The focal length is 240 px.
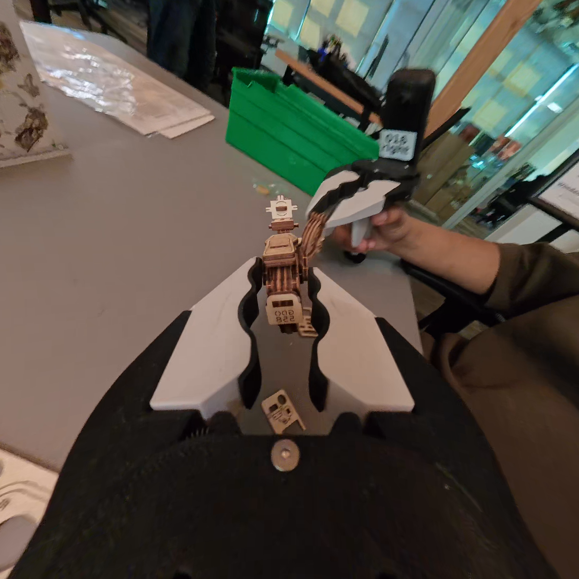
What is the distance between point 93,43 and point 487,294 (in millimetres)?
851

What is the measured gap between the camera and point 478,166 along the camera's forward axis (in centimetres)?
378.4

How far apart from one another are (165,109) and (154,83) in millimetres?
106

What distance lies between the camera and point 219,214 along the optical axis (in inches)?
11.70

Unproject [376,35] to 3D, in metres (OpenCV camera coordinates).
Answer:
(1.693, -4.963, 4.745)

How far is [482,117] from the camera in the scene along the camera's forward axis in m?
4.217

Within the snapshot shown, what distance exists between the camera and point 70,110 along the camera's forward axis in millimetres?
298

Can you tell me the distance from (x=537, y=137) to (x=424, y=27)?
3343 millimetres

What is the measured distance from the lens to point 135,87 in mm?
412

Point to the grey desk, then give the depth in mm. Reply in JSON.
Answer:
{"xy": [125, 219], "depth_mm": 229}

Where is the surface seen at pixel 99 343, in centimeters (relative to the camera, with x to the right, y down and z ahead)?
(-12.2, 3.5, 15.6)

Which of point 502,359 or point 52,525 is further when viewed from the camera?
point 502,359

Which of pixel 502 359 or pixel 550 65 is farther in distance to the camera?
pixel 550 65

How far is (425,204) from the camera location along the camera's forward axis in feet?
13.191

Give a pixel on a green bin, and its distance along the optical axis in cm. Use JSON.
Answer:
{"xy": [282, 131], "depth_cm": 39.7}

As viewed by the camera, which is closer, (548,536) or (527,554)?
(527,554)

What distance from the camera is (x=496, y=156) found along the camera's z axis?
12.610 ft

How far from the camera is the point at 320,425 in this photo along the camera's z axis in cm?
18.6

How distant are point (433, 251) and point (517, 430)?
0.240 m
